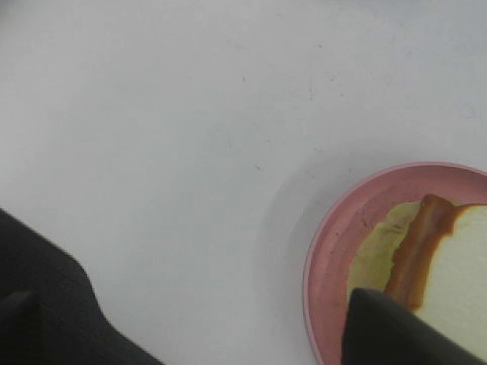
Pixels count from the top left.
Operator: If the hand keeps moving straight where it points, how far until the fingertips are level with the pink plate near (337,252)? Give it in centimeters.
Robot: 22.1 centimeters
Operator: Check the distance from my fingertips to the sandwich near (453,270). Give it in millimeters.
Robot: 261 millimeters
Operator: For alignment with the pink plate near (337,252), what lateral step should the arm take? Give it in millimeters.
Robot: right: 108 millimeters
